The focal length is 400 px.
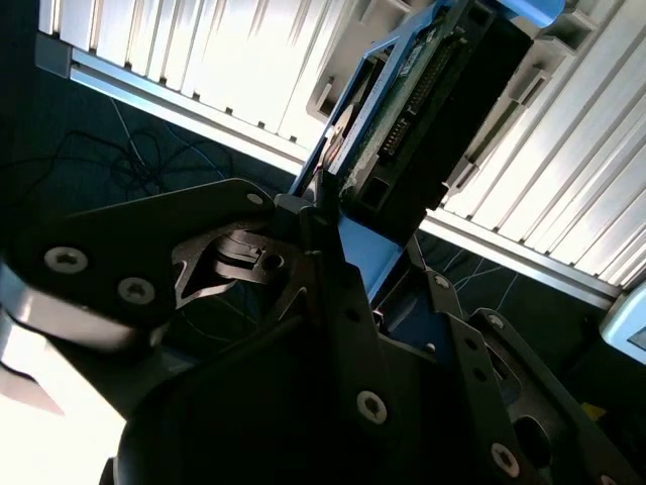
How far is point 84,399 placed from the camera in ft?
0.21

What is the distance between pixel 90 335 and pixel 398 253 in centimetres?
8.9

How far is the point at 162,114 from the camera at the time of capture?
466mm

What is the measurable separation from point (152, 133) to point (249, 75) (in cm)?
107.8

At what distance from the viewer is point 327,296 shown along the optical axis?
0.09 meters

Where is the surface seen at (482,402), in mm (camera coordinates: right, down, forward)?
(33, 33, 80)

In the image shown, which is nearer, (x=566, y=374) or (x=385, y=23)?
(x=385, y=23)

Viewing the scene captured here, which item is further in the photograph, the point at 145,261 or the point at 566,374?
the point at 566,374

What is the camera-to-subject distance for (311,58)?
0.43 meters

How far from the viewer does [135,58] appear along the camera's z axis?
439 millimetres

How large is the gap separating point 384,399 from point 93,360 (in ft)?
0.16

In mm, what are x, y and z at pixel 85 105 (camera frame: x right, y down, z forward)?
(-805, -459, 1345)

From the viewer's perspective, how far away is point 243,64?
43.5 centimetres

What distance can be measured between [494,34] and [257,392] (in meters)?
0.11

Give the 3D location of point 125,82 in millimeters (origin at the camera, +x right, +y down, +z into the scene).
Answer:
(-225, -182, 455)

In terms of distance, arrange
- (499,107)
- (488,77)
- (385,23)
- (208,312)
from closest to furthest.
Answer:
(488,77) < (385,23) < (499,107) < (208,312)

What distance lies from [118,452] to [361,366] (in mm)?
41

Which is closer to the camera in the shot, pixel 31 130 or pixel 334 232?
pixel 334 232

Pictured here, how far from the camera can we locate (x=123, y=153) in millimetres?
1412

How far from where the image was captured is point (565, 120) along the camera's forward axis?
1.441 feet

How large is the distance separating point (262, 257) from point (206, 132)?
0.41 meters

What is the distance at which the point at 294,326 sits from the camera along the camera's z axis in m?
0.09

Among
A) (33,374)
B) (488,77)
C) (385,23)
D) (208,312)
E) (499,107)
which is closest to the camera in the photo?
(33,374)
